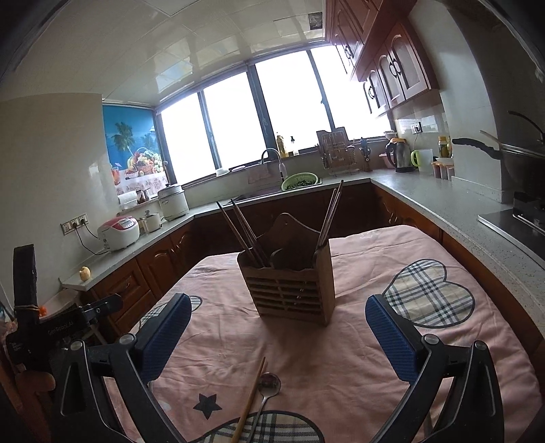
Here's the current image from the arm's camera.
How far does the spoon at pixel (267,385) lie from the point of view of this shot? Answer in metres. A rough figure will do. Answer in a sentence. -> That's 0.23 meters.
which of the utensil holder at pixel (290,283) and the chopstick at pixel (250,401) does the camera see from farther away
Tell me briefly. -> the utensil holder
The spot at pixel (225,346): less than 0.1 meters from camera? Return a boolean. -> False
